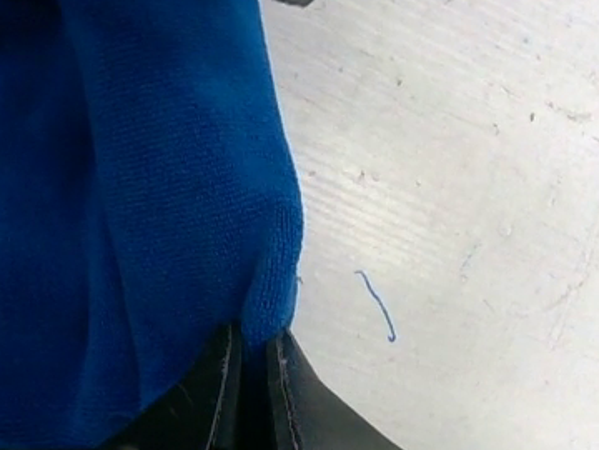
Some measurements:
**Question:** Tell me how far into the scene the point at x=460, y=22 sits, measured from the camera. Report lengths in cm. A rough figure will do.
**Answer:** 21

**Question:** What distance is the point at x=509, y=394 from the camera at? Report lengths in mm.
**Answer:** 207

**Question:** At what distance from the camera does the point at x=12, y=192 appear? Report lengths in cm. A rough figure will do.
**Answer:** 16

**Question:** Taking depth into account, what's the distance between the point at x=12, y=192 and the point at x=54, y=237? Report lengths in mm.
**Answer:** 15

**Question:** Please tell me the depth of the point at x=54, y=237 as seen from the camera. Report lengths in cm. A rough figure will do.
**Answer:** 16

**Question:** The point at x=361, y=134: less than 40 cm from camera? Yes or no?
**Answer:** yes

